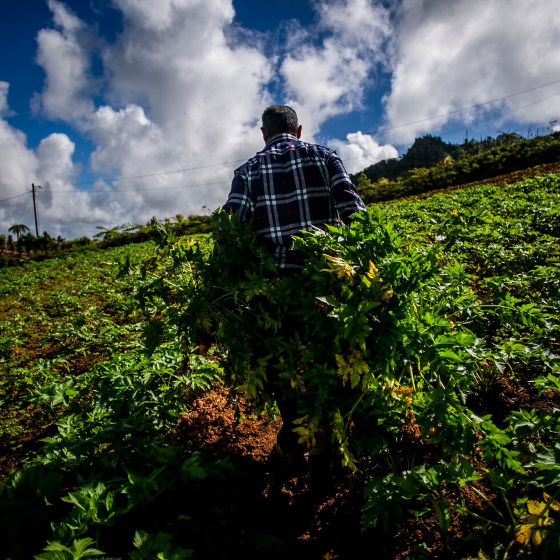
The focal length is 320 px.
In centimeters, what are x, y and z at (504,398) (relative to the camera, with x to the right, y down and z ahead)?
(163, 86, 235)

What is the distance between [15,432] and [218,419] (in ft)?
5.97

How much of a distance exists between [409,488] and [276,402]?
92 cm

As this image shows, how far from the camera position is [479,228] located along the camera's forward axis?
603 centimetres

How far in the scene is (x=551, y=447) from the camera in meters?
1.28

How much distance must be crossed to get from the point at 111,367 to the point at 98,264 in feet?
48.6

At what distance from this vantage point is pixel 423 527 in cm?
171

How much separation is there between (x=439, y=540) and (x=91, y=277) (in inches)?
519

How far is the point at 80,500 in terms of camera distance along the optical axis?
4.34ft

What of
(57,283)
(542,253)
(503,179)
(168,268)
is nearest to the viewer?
(168,268)

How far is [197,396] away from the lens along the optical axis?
10.1ft

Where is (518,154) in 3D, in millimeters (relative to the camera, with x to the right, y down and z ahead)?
(16307, -8612, 22141)

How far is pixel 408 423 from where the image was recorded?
2023 millimetres

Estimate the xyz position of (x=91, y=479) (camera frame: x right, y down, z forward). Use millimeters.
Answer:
(-882, 933, 1518)

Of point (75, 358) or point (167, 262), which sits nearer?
point (167, 262)

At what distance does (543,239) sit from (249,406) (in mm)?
4904

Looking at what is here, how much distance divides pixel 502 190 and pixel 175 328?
14059 mm

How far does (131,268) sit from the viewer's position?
2115mm

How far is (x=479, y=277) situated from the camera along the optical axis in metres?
4.50

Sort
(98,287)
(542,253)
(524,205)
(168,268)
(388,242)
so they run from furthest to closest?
(98,287), (524,205), (542,253), (168,268), (388,242)

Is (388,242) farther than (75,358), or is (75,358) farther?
(75,358)

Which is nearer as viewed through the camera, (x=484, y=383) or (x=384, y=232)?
(x=384, y=232)

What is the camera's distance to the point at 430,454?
2.09 meters
